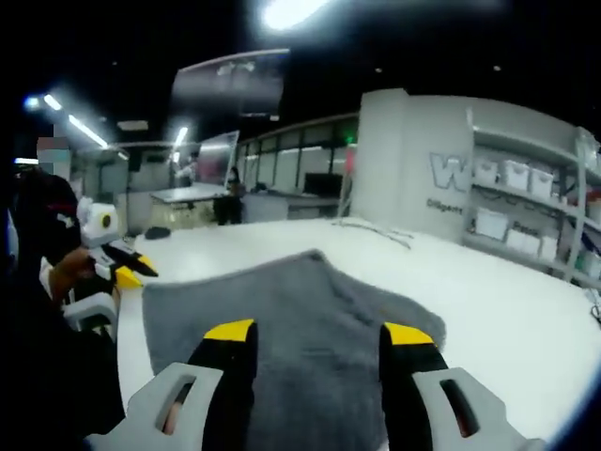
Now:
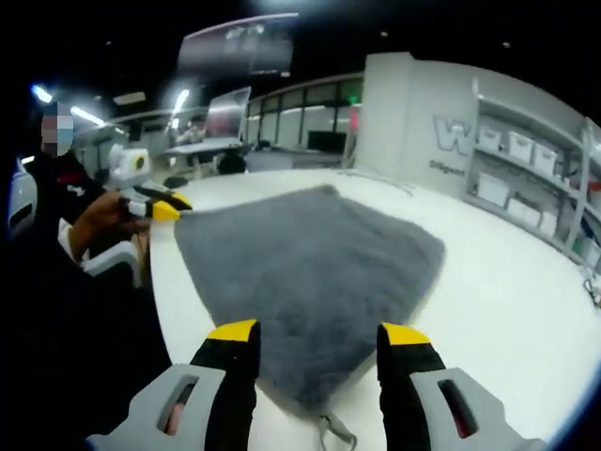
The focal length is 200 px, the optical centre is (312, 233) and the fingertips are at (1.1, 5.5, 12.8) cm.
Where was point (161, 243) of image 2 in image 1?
[128, 318]
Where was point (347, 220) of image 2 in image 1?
[333, 300]
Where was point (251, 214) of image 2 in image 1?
[223, 294]
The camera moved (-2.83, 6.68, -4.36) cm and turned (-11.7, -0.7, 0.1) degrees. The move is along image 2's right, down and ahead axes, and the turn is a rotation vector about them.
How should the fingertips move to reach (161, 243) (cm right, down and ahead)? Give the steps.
Match in image 1: (128, 318)
Lens distortion: too large to triangulate
Depth by eye ~ 23.7 cm
Right of the camera ~ -22.6 cm
Down from the camera ~ 1.5 cm
From the fingertips = (right, down, depth) - fingertips = (-22.6, 1.5, 23.7) - (1.1, 5.5, 12.8) = (-23.7, -4.0, 10.9) cm
Would closing now pinch that exact spot? no
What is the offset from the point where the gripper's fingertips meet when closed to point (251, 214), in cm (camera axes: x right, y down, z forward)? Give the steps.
Match in image 1: (223, 294)
Lens distortion: too large to triangulate
Depth by eye ~ 33.5 cm
Right of the camera ~ -10.7 cm
Down from the camera ~ -3.3 cm
From the fingertips = (right, down, depth) - fingertips = (-10.7, -3.3, 33.5) - (1.1, 5.5, 12.8) = (-11.8, -8.8, 20.7) cm
Would closing now pinch that exact spot? no
